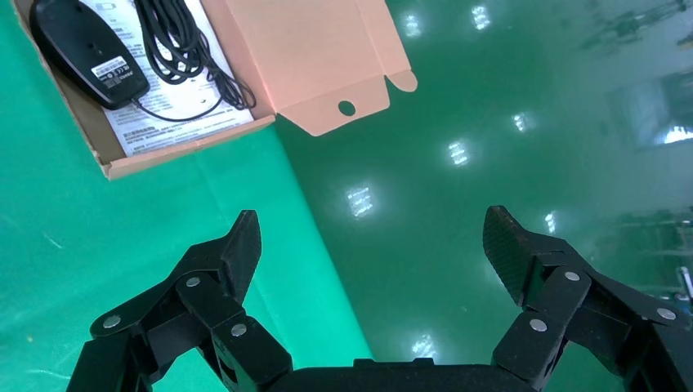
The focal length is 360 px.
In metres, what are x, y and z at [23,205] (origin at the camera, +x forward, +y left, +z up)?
(0.312, 0.288, -0.005)

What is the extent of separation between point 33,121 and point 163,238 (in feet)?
0.509

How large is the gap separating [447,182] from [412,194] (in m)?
0.095

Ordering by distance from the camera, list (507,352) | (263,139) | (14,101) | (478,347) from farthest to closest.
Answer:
(478,347), (263,139), (14,101), (507,352)

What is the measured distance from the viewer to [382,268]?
1.764ft

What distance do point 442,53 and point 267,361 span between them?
70.1cm

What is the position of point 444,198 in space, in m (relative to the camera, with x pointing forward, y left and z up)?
(0.637, -0.170, 0.002)

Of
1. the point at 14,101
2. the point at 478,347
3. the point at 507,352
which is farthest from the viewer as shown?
the point at 478,347

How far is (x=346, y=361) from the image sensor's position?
481mm

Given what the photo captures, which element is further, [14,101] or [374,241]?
[374,241]

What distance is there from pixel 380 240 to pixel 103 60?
398 mm

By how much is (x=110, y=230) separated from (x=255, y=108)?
0.204 metres

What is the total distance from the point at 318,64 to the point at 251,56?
0.086 metres

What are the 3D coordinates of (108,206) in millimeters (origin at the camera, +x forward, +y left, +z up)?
(349, 238, -6)

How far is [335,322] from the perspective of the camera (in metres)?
0.481

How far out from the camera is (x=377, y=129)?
1.849ft

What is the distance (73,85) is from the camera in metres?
0.338

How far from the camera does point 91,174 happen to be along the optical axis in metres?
0.345

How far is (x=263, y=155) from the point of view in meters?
0.454

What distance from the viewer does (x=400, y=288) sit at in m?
0.554

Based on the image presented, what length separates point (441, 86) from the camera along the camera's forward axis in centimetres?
66.9

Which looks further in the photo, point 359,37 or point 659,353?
point 359,37

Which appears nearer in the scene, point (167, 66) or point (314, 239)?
point (167, 66)
